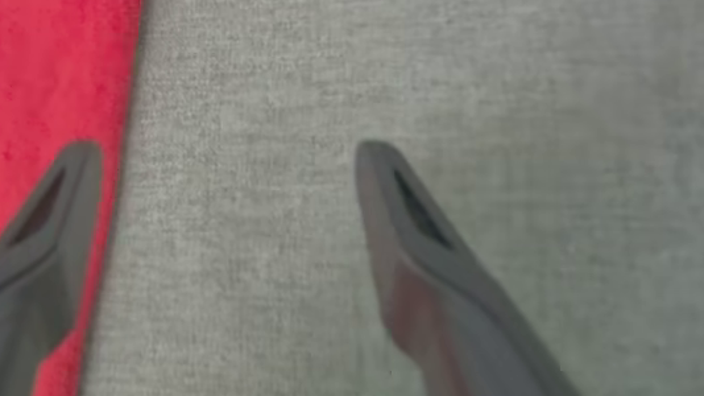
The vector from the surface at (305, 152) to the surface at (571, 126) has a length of 2.3 inches.
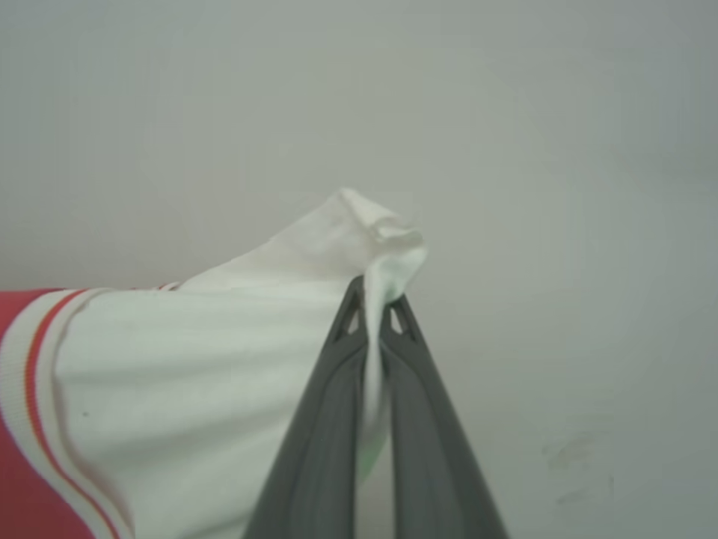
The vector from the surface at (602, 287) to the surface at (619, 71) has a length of 8.2 inches.
